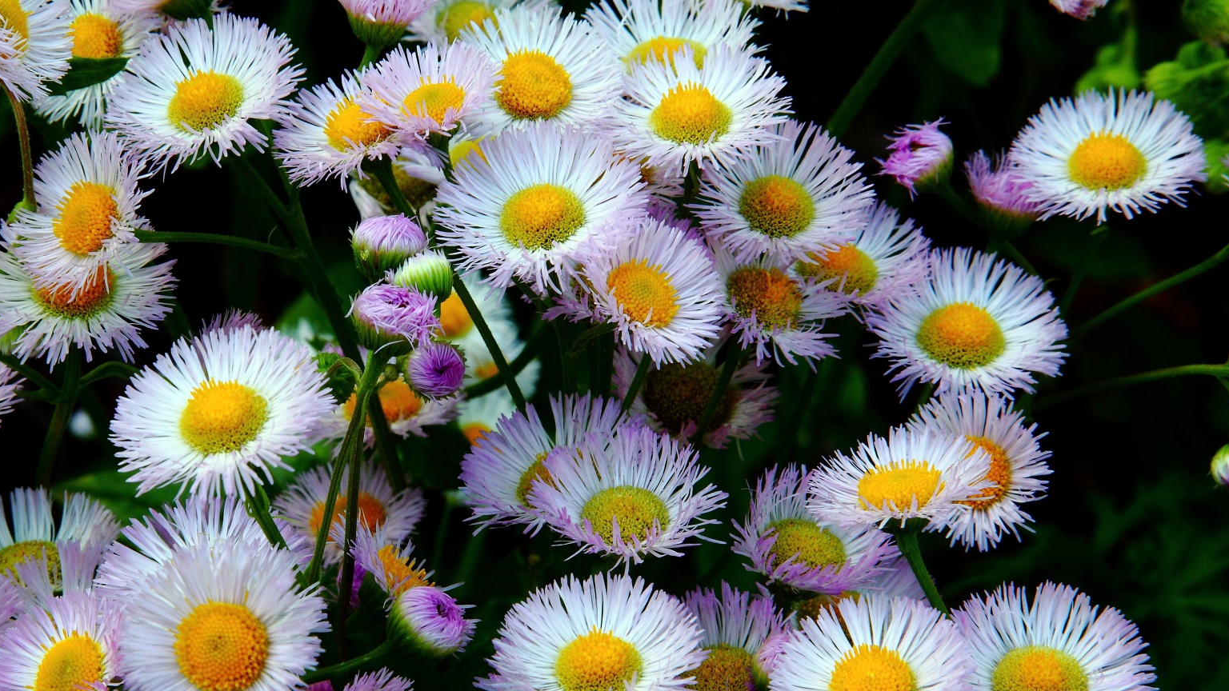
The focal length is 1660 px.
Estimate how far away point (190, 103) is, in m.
0.160
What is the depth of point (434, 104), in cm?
15.0
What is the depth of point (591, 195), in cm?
15.0
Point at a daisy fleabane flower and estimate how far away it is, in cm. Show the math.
Pixel: (1108, 155)
Endpoints: (1009, 157), (1200, 152)
Apparent size = sqrt((1200 - 1009)^2 + (157 - 152)^2) = 191 px
Physical size: about 2.0 cm
Depth = focal length * physical size / apparent size = 1660 * 2.0 / 191 = 17.4 cm
